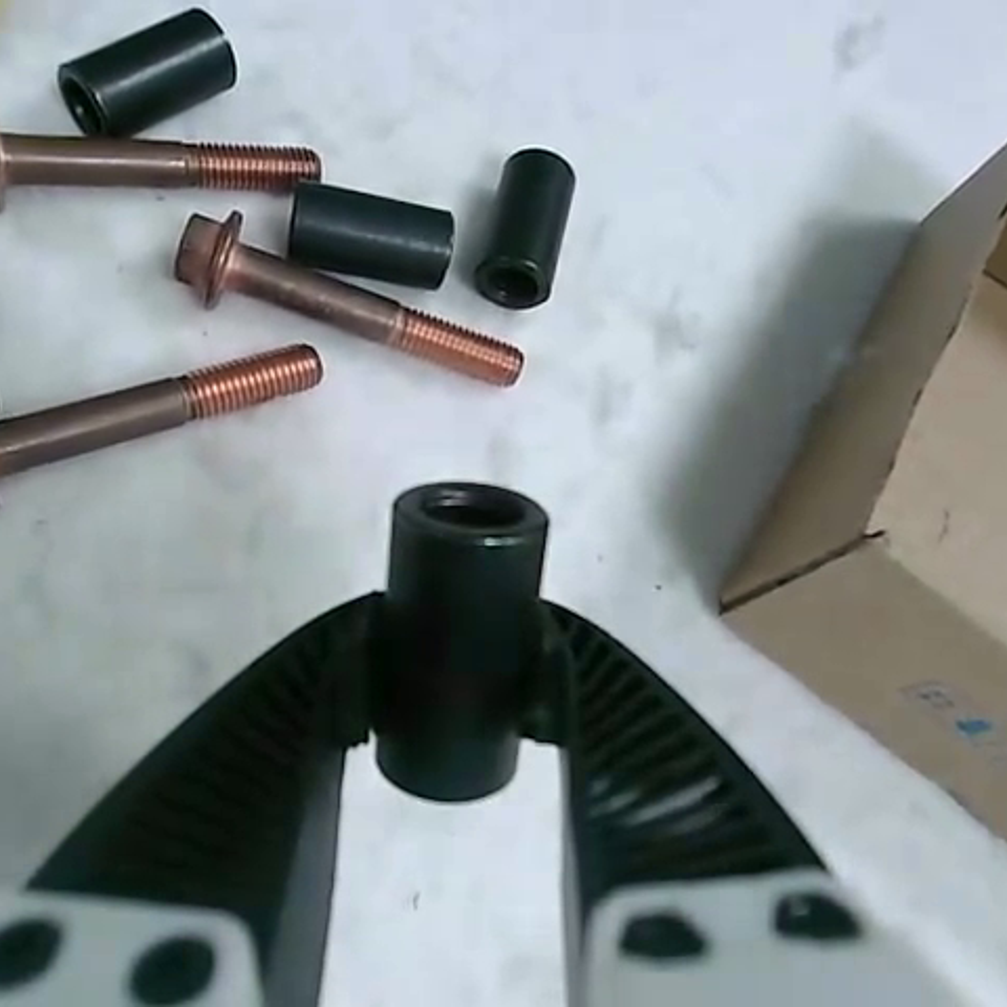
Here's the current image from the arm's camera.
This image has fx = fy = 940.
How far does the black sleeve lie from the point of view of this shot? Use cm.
roughly 11.5 centimeters

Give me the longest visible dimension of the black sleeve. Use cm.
roughly 4.2 centimeters

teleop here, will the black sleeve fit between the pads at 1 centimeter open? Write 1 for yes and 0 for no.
0

